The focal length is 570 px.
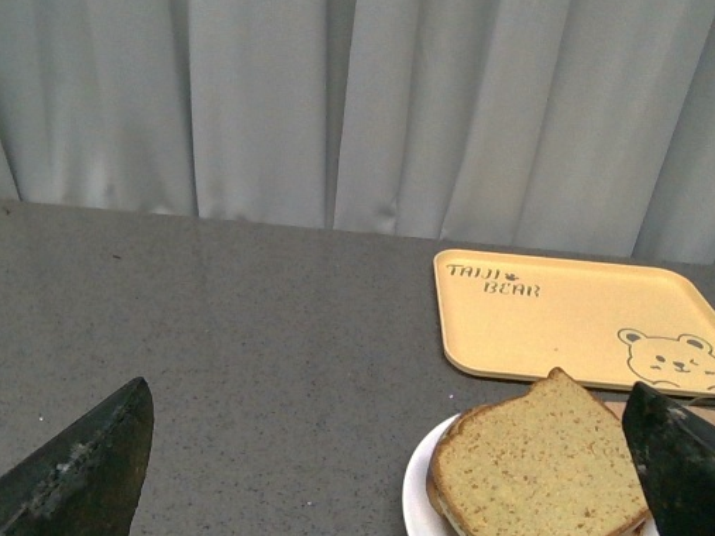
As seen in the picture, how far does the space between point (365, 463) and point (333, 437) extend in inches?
1.37

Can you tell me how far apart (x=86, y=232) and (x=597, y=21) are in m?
0.650

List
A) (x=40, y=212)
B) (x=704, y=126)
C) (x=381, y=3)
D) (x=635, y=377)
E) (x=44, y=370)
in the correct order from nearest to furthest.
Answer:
(x=44, y=370) < (x=635, y=377) < (x=381, y=3) < (x=704, y=126) < (x=40, y=212)

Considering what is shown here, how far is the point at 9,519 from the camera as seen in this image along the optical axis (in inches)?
2.44

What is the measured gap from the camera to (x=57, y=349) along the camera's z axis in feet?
1.692

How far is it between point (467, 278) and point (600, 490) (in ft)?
1.193

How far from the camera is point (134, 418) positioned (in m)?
0.087

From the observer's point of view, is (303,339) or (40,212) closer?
(303,339)

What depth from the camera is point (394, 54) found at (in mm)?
638

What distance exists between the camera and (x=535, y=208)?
73.6 cm

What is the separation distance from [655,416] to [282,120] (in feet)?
2.129

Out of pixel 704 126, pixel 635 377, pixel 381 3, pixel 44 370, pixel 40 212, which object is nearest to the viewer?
pixel 44 370

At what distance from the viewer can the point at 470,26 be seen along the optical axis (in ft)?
2.076

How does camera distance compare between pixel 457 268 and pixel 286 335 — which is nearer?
pixel 286 335

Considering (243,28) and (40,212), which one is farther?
(40,212)

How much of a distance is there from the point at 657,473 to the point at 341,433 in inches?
15.00

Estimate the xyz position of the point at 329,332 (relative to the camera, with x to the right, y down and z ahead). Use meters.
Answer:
(-0.029, 0.065, 0.570)

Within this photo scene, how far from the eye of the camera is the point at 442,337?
568 millimetres

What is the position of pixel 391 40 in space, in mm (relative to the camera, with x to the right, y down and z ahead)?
(36, -249, 631)

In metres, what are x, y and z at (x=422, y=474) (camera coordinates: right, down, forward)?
(0.045, 0.145, 0.390)

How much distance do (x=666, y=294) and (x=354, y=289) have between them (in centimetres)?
37.9

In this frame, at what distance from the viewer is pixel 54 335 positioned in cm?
53.2

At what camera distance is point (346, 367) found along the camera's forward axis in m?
0.526
